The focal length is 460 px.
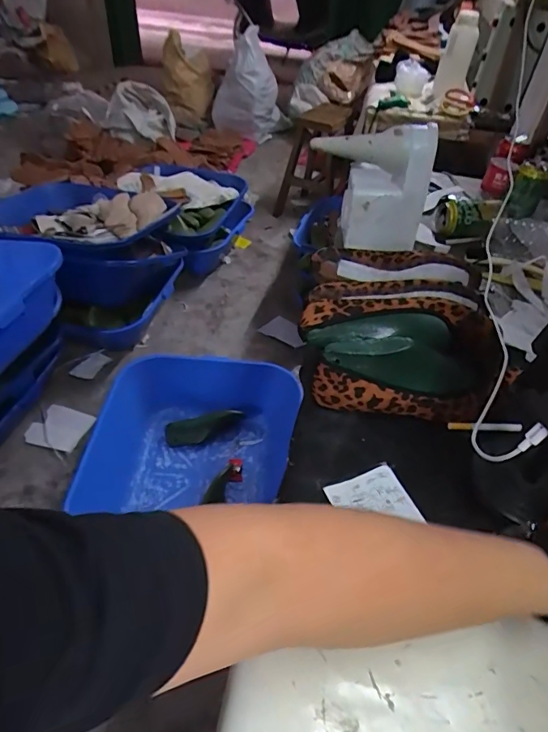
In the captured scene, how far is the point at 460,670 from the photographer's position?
34.3cm

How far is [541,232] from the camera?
782 mm

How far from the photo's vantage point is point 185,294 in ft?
5.900

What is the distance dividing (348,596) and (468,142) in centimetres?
160.2

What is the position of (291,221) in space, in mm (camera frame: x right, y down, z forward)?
(92, -757, 2405)

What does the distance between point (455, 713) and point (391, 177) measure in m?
0.685

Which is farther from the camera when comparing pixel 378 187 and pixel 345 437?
pixel 378 187

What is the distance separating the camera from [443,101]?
4.895ft

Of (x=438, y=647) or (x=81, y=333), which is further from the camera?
(x=81, y=333)

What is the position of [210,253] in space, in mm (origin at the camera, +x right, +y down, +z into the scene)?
(-261, -460, 1873)

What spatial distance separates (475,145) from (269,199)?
1232 mm

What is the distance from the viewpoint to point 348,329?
543mm

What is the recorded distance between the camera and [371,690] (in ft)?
1.091

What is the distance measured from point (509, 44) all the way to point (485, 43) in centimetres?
14.6

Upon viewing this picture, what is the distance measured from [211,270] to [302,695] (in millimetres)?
1800

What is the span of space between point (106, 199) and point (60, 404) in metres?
0.768

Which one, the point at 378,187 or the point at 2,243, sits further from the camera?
the point at 2,243

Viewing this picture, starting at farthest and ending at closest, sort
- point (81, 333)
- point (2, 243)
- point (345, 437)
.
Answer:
point (81, 333)
point (2, 243)
point (345, 437)

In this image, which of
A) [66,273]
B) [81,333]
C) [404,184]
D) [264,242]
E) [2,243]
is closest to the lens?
[404,184]

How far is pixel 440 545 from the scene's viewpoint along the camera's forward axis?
29.9 centimetres

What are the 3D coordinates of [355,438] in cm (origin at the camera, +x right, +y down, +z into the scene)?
(8.9, 8.0, 50.1)

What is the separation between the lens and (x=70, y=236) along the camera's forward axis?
132.8cm

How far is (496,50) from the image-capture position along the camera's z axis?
4.569 feet
